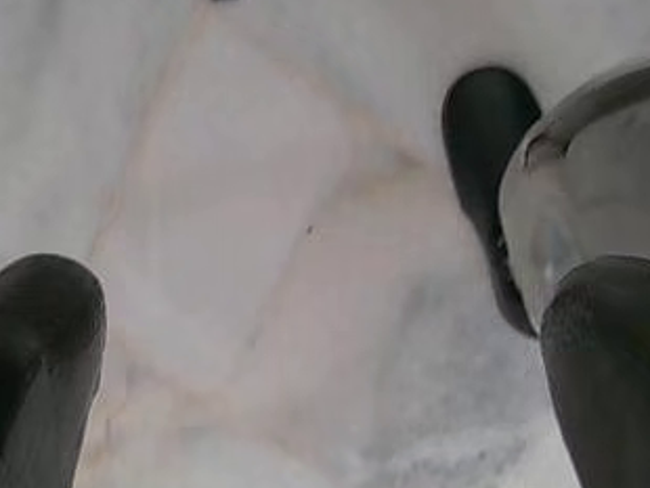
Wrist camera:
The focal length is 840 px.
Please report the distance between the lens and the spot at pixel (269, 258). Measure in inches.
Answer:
25.1 inches
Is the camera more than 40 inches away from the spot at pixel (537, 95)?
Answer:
no
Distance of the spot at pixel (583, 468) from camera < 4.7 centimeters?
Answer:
no
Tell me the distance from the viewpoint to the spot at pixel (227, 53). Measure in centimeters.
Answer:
60.8 centimeters
